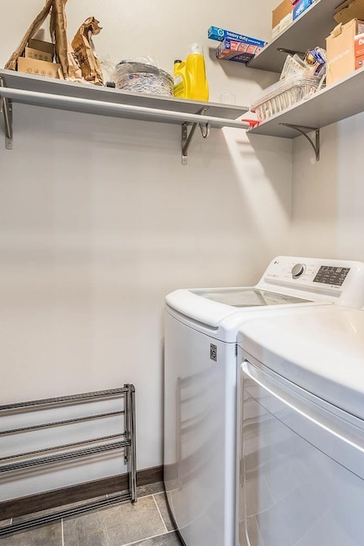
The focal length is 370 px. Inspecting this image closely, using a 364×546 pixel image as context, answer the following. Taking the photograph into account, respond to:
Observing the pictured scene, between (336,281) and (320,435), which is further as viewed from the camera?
(336,281)

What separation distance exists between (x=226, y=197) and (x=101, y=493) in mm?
1616

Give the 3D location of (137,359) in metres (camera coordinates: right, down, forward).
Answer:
(-0.22, 0.43, 1.94)

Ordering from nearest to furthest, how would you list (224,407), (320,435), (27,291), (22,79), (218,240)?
(320,435) → (224,407) → (22,79) → (27,291) → (218,240)

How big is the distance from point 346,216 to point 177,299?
3.00ft

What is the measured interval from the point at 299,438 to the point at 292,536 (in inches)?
9.4

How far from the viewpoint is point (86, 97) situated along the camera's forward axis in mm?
1607

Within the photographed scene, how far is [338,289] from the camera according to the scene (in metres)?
1.51

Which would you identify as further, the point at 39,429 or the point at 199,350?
the point at 39,429

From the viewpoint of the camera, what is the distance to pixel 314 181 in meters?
1.98

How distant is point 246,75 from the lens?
2034 millimetres

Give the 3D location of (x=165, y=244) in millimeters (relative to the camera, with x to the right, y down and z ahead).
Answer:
(-84, -151, 1929)

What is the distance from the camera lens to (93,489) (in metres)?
1.88

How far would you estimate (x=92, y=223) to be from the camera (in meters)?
1.80

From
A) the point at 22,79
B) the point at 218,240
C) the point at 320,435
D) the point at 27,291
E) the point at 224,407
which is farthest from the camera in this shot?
the point at 218,240

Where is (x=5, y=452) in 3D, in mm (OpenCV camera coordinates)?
(-777, 786, 1751)

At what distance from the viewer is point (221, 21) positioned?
6.36ft

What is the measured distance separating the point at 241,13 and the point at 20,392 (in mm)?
2255

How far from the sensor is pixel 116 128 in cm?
180

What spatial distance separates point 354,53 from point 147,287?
134cm

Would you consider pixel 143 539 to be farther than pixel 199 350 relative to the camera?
Yes

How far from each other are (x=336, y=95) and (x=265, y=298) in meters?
0.89

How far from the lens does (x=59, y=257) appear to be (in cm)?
177
